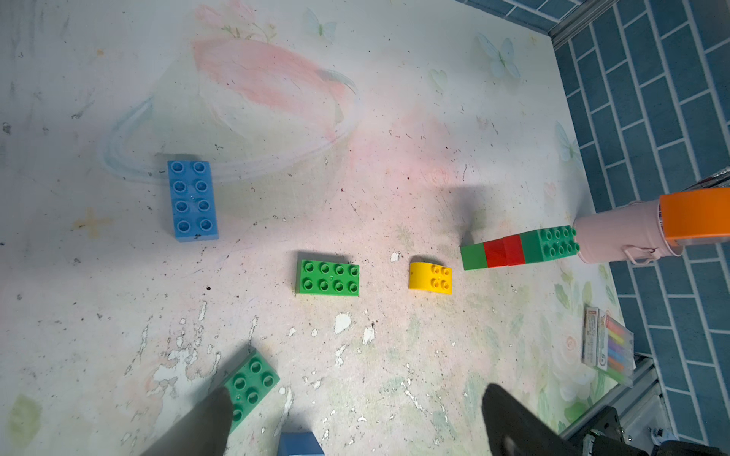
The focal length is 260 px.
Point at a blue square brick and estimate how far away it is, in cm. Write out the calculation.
Pixel: (191, 179)
Edge pixels: (188, 161), (197, 240)
Size in pixels = √((197 - 188)² + (240 - 161)²) = 80 px
True size ≈ 6.5 cm
Depth = focal length · true size / size in pixels = 260 · 6.5 / 80 = 21.1 cm
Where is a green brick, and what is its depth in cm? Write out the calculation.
Pixel: (333, 279)
Edge pixels: (298, 276), (358, 281)
Size in pixels = √((358 - 298)² + (281 - 276)²) = 60 px
True size ≈ 6.2 cm
Depth = focal length · true size / size in pixels = 260 · 6.2 / 60 = 26.9 cm
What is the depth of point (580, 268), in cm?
50.0
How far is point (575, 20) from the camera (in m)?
0.600
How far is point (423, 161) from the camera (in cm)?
36.5
